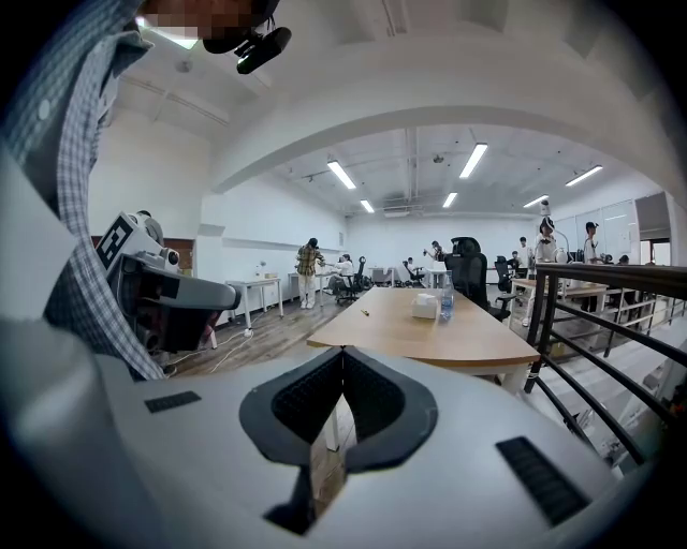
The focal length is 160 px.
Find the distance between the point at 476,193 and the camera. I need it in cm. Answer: 446.5 centimeters
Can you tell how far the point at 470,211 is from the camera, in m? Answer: 4.807 meters
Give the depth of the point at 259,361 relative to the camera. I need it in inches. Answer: 59.7 inches
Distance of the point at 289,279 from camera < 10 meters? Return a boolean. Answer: True
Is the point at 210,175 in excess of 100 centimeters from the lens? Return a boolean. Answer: True
